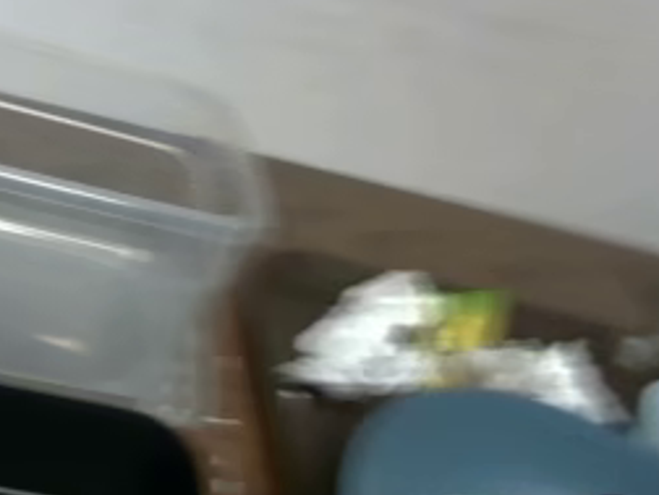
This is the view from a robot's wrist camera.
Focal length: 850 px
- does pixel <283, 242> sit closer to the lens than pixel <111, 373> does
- No.
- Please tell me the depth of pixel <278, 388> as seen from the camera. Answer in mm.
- 408 millimeters.
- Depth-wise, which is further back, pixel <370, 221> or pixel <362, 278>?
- Pixel <370, 221>.
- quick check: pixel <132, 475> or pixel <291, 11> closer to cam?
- Pixel <132, 475>.
